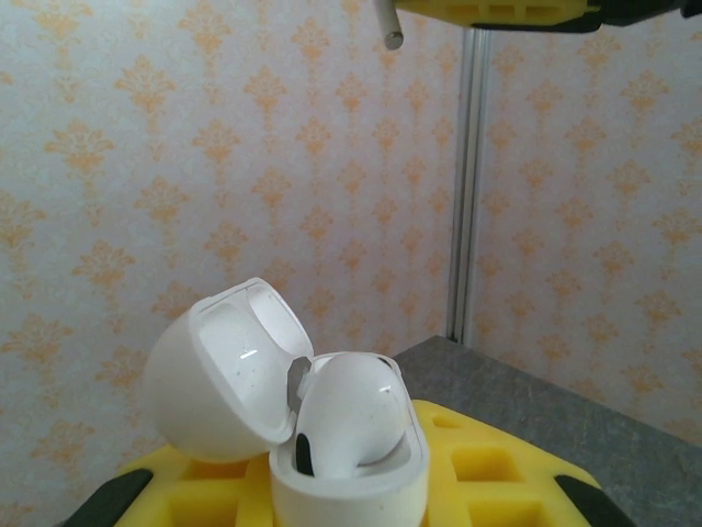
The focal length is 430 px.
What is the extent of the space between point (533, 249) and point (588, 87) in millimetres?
273

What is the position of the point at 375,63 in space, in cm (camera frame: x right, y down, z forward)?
(4.5, -29.9, 63.9)

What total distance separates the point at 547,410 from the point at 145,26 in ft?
2.398

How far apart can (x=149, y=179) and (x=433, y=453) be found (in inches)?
18.94

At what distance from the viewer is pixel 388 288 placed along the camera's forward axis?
0.775 meters

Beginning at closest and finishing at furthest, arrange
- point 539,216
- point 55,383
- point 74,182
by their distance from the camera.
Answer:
point 74,182 → point 55,383 → point 539,216

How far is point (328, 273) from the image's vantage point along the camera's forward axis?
673mm

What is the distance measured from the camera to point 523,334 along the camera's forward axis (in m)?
0.820

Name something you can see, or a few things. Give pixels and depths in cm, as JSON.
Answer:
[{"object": "white charging case", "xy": [349, 504], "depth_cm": 4.9}]

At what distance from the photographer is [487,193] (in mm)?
814

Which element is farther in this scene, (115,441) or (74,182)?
(115,441)

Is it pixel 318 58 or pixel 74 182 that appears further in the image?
pixel 318 58

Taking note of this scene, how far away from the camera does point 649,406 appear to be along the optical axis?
2.220ft

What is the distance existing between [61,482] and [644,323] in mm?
813

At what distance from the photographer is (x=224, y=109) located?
1.666 ft

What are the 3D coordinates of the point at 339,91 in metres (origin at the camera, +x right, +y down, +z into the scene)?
(-0.009, -0.245, 0.610)

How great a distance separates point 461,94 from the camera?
78.0 cm

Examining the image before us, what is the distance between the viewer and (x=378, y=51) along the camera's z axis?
25.14 inches
